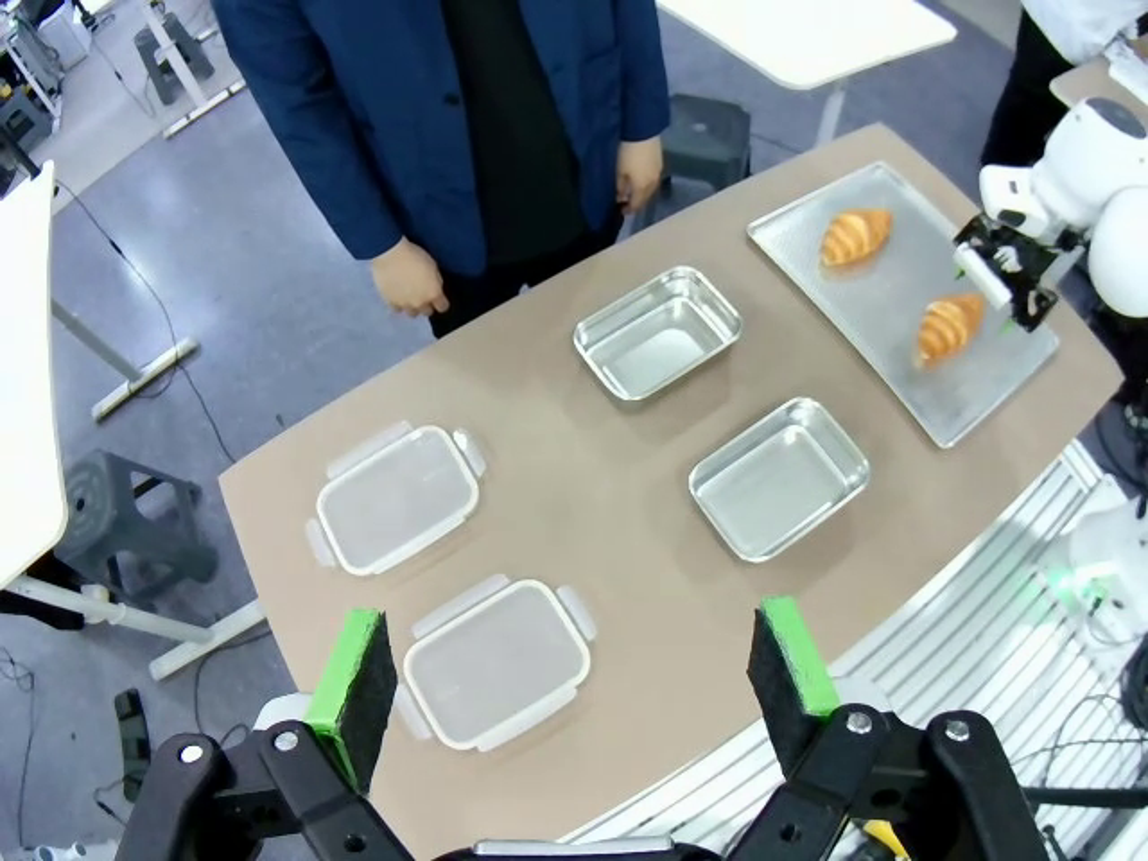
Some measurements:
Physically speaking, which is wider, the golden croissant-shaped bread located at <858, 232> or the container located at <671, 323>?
The container
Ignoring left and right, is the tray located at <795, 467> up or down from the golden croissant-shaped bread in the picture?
Down
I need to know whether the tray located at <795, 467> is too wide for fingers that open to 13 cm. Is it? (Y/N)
Y
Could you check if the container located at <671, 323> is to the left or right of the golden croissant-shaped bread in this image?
Left
